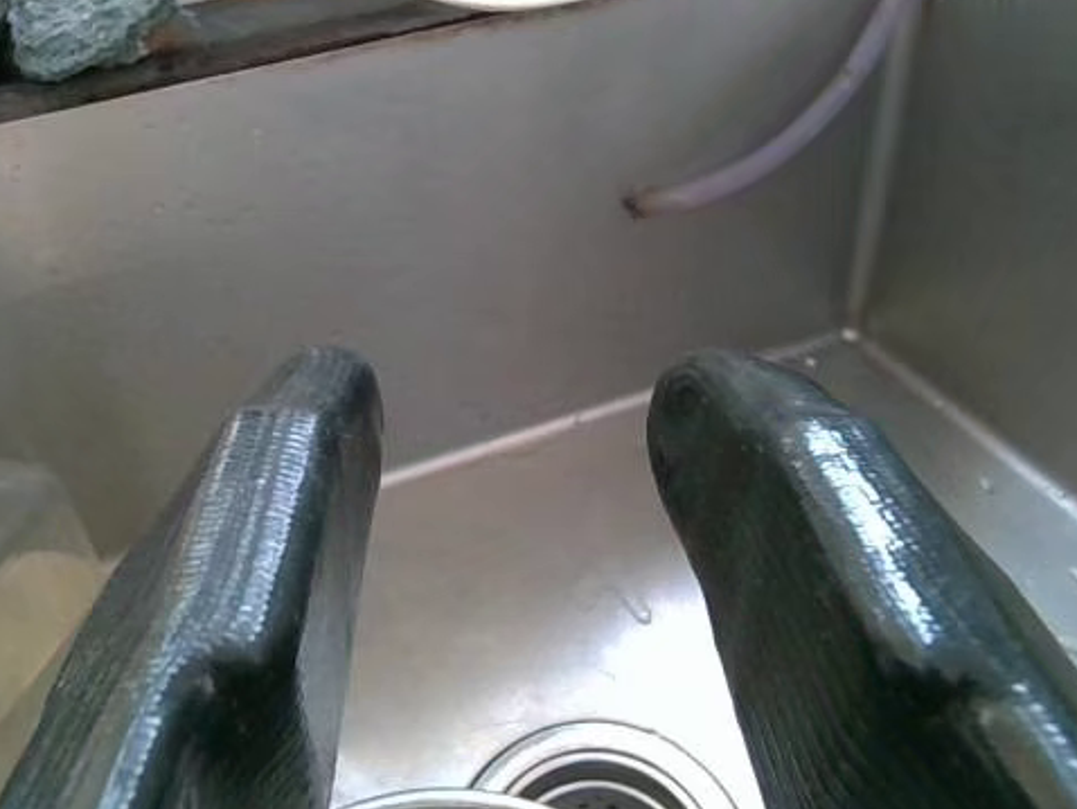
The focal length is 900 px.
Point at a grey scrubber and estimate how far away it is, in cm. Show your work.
Pixel: (70, 32)
Opposite edges: (12, 33), (163, 23)
Span in pixels = sqrt((163 - 12)**2 + (33 - 23)**2) = 151 px
Physical span ~ 5.2 cm
Distance from the camera = focal length * physical span / span in pixels = 900 * 5.2 / 151 = 31.0 cm
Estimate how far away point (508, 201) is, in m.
0.39
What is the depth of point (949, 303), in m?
0.43
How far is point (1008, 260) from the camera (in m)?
0.39
